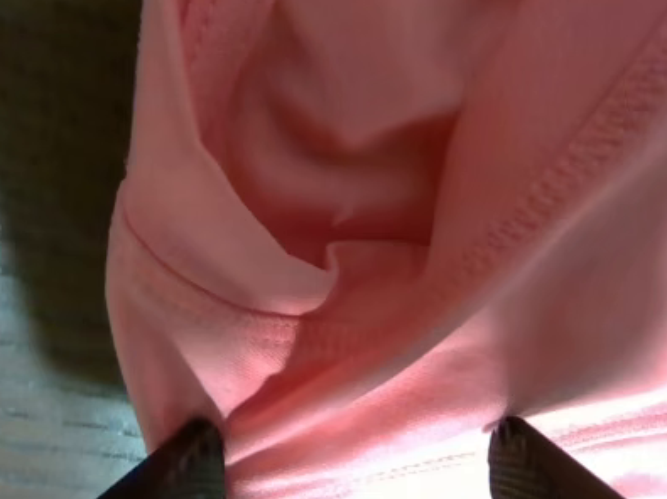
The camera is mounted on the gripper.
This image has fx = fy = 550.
Of point (644,442) and point (201,95), the one with the larger depth is point (644,442).
The camera depth at point (277,80) is 2.8 inches.
In this image, the depth of point (502,241) is roughly 3.2 inches.
The vector from point (186,186) to point (277,80) has a length of 0.7 inches.
The 3D distance between point (206,137) and point (502,241) comes to 1.7 inches.
The estimated depth of point (186,186) from the camera is 2.8 inches.
The camera is separated from point (222,425) by 3.5 inches.
